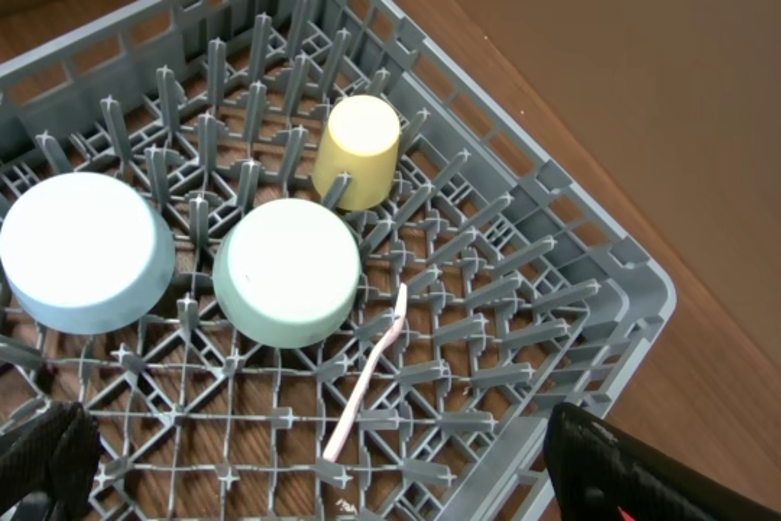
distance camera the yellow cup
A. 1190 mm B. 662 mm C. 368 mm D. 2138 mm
C
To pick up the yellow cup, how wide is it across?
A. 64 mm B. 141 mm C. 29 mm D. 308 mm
A
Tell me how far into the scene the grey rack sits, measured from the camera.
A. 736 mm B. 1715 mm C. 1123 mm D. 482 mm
D
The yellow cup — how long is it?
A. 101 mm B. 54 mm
A
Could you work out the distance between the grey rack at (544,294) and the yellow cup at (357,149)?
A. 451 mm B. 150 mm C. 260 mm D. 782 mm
C
